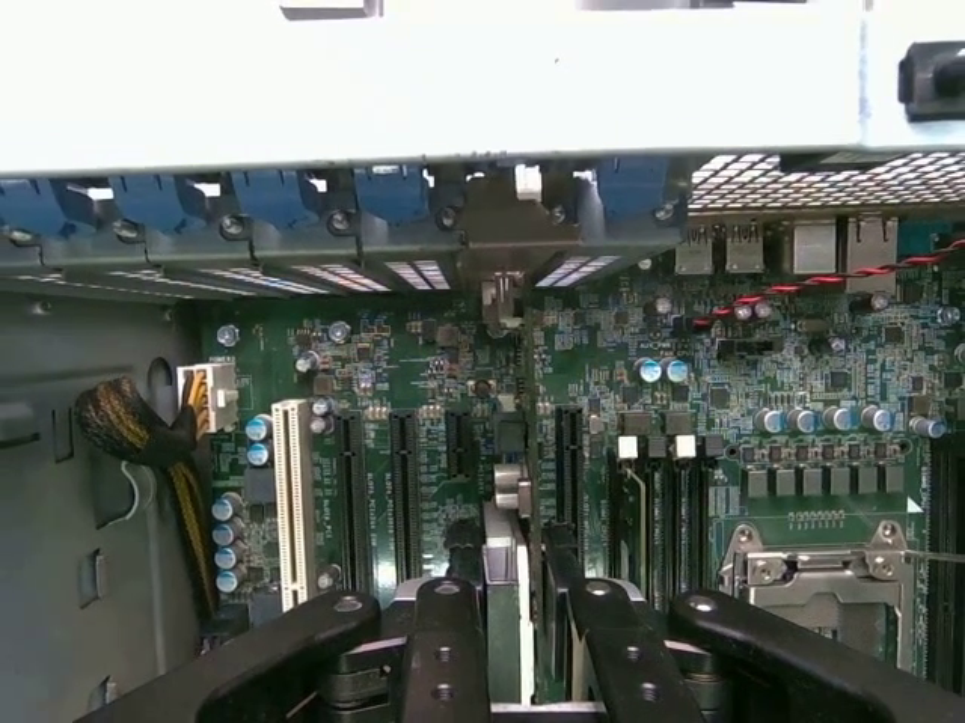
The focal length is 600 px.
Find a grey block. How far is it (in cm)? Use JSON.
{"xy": [260, 478], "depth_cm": 21.9}
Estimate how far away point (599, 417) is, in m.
0.22
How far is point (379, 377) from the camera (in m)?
0.22
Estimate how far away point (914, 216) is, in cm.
19.6
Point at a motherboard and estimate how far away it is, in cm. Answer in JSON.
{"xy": [745, 452], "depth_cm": 22.3}
